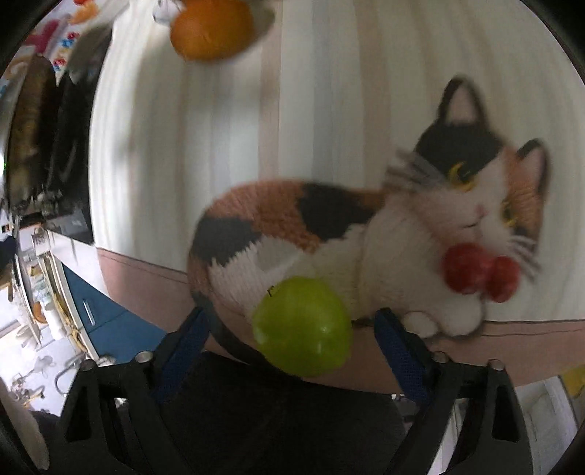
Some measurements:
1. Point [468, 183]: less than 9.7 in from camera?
Yes
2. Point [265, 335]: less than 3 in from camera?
No
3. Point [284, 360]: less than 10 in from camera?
Yes
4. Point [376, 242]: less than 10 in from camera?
Yes
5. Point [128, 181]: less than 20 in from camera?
Yes
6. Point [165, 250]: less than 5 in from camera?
No
